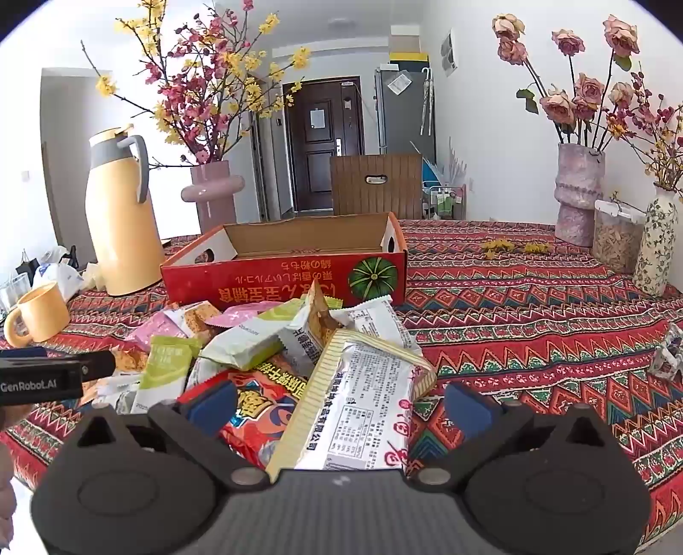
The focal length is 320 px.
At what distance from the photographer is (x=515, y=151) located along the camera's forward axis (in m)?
1.122

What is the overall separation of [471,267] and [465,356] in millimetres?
241

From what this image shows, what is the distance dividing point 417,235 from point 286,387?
515mm

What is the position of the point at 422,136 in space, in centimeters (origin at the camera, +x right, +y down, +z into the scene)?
(79.0, -167.9, 271.3)

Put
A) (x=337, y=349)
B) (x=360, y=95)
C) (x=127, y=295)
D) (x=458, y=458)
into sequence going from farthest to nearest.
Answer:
(x=360, y=95) → (x=127, y=295) → (x=337, y=349) → (x=458, y=458)

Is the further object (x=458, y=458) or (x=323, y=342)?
(x=323, y=342)

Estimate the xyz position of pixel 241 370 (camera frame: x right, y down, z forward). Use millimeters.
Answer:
(-79, 49, 239)

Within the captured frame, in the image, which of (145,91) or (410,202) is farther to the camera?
(145,91)

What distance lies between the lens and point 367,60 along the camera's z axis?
137.33 inches

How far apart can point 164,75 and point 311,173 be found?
4.431 m

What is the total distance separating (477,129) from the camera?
153.4cm

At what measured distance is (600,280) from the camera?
1.359 ft

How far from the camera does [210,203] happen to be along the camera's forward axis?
0.622m

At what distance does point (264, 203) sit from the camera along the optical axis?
144.28 inches

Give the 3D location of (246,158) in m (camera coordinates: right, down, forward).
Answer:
(-1.038, -1.626, 3.077)

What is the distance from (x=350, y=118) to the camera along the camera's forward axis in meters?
4.127

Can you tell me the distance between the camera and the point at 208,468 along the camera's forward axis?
0.181 feet

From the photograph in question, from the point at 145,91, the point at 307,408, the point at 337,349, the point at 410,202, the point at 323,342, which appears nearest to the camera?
the point at 307,408

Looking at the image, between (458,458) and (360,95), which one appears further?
(360,95)

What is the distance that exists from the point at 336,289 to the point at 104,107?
3836 mm

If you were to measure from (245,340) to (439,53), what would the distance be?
292.9 centimetres

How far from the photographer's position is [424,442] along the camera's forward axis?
0.202 metres

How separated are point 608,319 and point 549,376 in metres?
0.181
